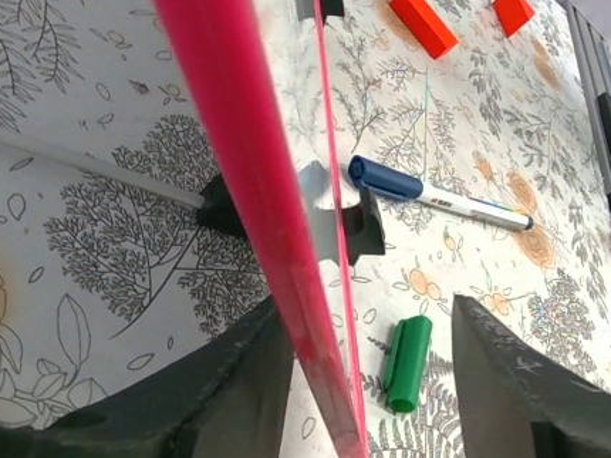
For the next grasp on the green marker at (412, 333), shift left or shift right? Right
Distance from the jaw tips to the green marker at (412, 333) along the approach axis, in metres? 0.047 metres
